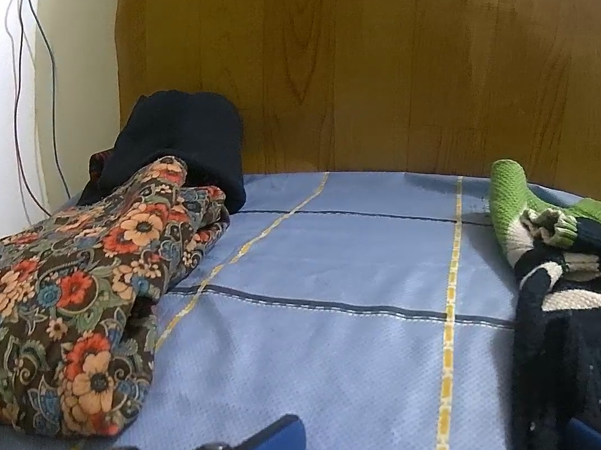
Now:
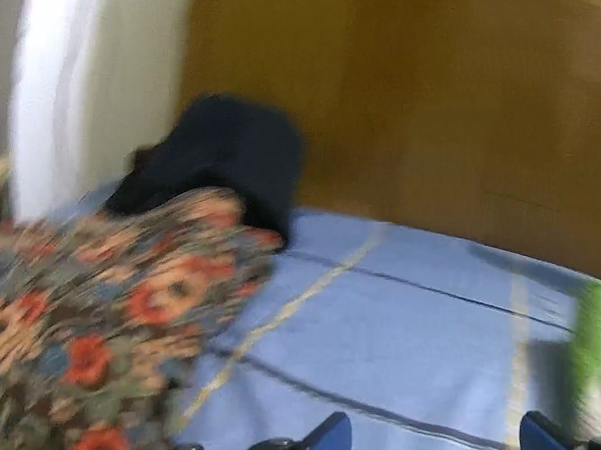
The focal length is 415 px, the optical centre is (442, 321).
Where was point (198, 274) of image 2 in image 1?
[159, 216]
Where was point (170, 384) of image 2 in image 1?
[143, 297]
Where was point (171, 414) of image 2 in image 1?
[148, 334]
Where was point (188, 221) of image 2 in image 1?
[146, 181]
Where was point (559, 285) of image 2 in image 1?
hidden
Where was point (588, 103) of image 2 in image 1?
[493, 29]
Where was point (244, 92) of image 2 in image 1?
[179, 86]
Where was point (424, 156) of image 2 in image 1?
[351, 106]
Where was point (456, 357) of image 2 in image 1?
[396, 258]
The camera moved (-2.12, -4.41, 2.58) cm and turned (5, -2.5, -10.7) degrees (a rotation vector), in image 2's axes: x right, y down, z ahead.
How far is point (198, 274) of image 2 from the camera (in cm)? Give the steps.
In image 1: (159, 216)
Lens distortion: too large to triangulate
Depth ≈ 15.7 cm
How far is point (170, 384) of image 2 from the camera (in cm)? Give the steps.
In image 1: (143, 297)
Lens distortion: too large to triangulate
Depth ≈ 13.1 cm
